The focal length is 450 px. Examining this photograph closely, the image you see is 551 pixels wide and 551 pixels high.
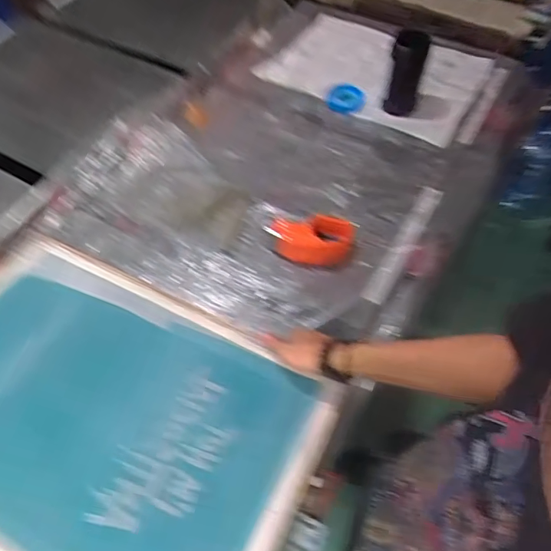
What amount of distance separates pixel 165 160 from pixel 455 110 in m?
0.713

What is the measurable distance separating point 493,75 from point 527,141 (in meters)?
0.568

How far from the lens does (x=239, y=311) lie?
0.851 meters

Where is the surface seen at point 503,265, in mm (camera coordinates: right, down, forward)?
(980, -44, 1947)

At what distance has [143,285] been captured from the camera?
0.852 metres

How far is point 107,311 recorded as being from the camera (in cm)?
78.9

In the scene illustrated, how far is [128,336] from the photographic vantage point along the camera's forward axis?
78.2cm

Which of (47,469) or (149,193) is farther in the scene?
(149,193)

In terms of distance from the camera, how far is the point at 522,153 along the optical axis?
1.737 metres

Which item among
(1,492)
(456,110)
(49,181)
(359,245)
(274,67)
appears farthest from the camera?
(274,67)

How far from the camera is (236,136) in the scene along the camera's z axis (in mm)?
1091

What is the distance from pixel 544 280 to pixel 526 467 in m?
1.959

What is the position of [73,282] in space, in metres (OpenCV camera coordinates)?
(-0.377, 0.014, 0.844)

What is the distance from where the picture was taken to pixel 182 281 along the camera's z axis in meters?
0.883

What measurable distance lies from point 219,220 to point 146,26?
768mm

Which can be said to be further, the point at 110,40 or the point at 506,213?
the point at 506,213

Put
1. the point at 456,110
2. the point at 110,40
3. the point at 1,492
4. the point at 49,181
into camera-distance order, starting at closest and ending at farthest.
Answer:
the point at 1,492, the point at 49,181, the point at 456,110, the point at 110,40

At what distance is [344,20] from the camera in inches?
53.35

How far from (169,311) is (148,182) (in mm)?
363

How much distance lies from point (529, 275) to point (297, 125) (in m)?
1.393

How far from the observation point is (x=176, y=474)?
2.102ft

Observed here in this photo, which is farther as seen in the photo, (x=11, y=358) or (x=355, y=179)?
(x=355, y=179)

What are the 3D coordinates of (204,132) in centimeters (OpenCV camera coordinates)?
(-17.1, -34.4, 109.0)
